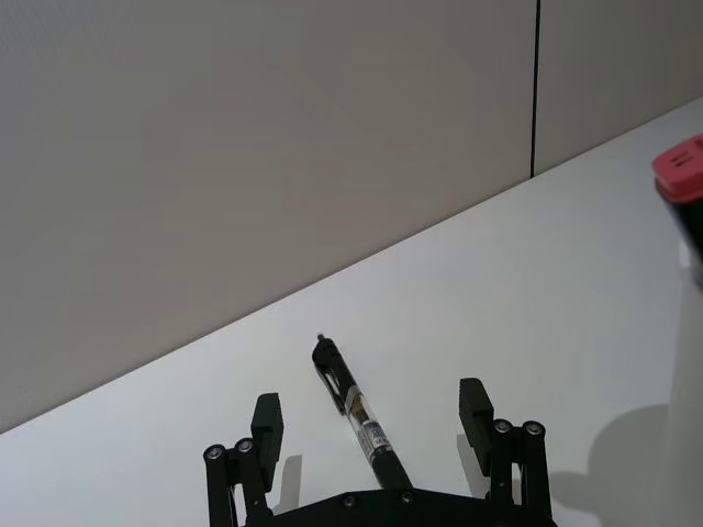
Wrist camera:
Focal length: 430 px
1. The point at (405,88) vs the point at (24,385): is the first one nearer the camera?
no
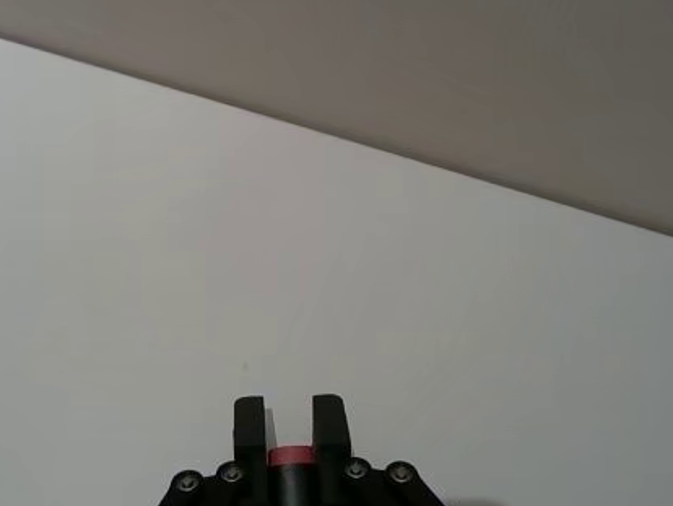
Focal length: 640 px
2. The point at (481,350) vs the point at (124,77): is the first one nearer the camera?
yes
